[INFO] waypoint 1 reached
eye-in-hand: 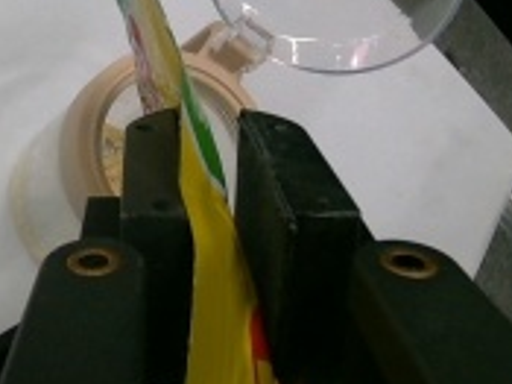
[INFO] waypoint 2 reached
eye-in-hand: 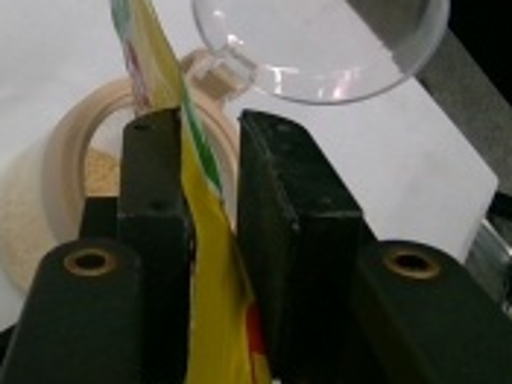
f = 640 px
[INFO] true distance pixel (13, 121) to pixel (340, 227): 24.4 centimetres
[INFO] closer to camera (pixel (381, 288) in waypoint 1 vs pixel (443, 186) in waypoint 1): pixel (381, 288) in waypoint 1
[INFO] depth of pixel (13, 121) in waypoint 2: 28.8 centimetres
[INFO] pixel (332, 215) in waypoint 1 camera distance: 8.1 centimetres
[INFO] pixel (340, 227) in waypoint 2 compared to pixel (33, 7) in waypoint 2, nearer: pixel (340, 227) in waypoint 2
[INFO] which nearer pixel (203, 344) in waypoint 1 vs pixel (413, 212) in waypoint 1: pixel (203, 344) in waypoint 1
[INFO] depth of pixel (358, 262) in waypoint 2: 7.9 centimetres
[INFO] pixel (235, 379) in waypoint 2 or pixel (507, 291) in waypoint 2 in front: pixel (235, 379) in waypoint 2
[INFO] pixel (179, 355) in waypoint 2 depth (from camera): 8.6 centimetres
